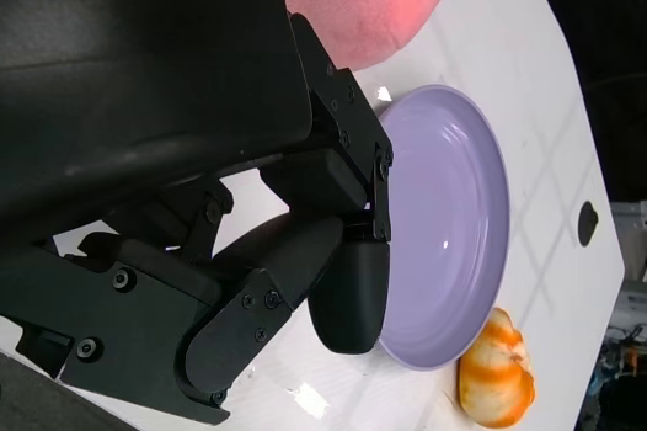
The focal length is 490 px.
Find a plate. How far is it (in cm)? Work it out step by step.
Pixel: (449, 181)
Opposite edges: (444, 364), (445, 86)
Size in pixels = sqrt((445 - 444)^2 + (364 - 86)^2) = 278 px
True size: about 20.1 cm
Depth = focal length * true size / size in pixels = 490 * 20.1 / 278 = 35.4 cm
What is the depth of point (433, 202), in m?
0.37
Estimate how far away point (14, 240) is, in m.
0.06
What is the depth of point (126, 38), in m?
0.06
